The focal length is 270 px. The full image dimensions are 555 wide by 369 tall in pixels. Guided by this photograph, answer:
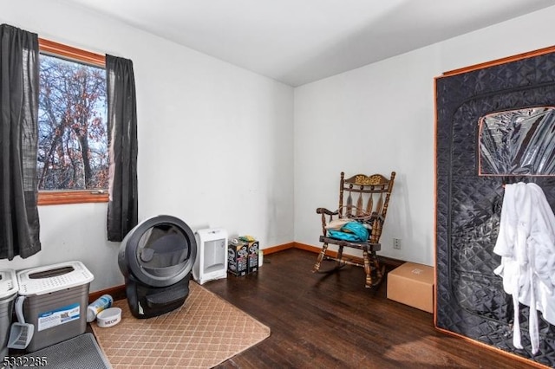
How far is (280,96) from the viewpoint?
386 centimetres

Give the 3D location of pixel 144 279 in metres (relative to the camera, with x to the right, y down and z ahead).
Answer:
(-0.93, 0.67, 1.92)

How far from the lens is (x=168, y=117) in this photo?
2.70 meters

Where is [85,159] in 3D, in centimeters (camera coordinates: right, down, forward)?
(-159, -20, 227)

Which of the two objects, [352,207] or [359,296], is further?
[352,207]

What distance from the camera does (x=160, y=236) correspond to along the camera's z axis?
2154 millimetres

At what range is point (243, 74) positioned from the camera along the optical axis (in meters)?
3.38

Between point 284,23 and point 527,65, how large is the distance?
1.74 metres

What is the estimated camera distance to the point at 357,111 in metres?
3.34

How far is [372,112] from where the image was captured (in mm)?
3201

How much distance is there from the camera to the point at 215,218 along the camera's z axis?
10.2 feet

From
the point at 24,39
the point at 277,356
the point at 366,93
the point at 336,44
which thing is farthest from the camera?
the point at 366,93

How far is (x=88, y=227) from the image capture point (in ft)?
7.36

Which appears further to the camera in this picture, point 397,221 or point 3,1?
point 397,221

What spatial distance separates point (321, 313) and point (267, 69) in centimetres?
279

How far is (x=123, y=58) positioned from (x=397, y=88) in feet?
8.89

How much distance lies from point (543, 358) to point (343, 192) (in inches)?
86.7

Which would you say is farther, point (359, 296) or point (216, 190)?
point (216, 190)

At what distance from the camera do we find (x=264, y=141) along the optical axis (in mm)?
3650

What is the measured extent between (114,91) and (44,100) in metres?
0.47

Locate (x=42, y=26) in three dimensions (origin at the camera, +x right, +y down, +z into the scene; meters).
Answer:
(-1.73, -1.17, 2.02)

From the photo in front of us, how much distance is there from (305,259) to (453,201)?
6.57 ft

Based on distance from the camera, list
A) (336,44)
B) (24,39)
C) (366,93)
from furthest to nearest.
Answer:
(366,93) > (336,44) > (24,39)
